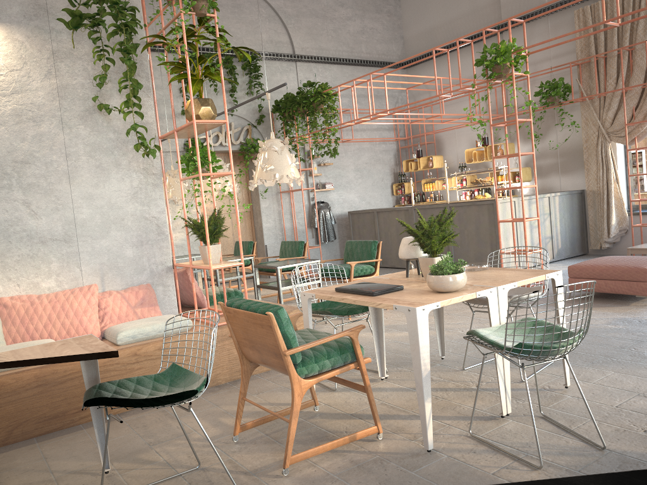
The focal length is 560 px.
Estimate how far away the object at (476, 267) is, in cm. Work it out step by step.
Edge pixels: (464, 268), (488, 267)
Physical size ~ 17.8 cm
Apparent size = sqrt((488 - 464)**2 + (268 - 267)**2) = 24 px
Distance from the camera = focal length * physical size / apparent size = 560 * 17.8 / 24 = 415.3 cm
